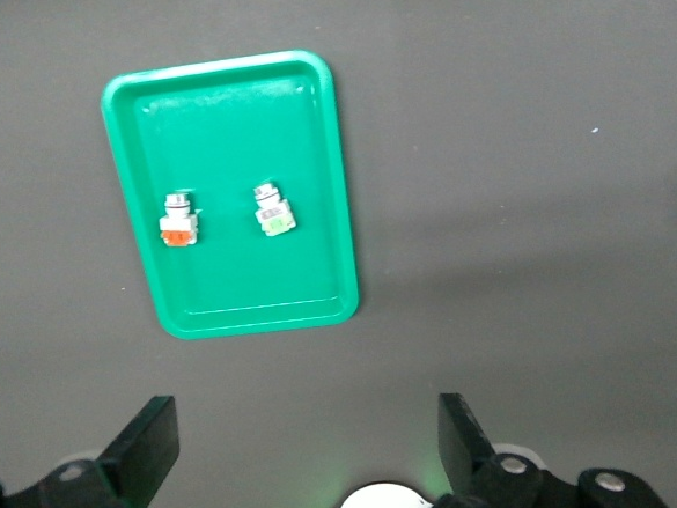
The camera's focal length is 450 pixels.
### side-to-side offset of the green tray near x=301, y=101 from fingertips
left by 33 millimetres

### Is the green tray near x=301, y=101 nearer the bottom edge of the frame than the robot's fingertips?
no

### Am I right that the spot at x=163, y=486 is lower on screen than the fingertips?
yes

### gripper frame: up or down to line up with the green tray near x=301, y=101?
up

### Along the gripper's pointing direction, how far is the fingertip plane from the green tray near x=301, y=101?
~379 millimetres

